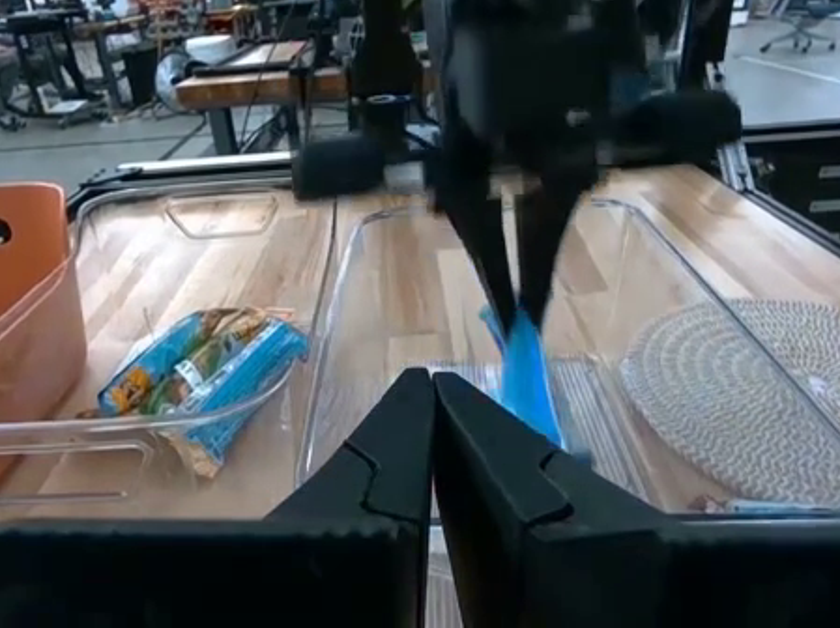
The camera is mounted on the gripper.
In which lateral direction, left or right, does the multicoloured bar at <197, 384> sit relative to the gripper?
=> left
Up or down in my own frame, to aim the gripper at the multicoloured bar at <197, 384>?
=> down
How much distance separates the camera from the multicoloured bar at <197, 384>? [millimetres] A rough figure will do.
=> 354
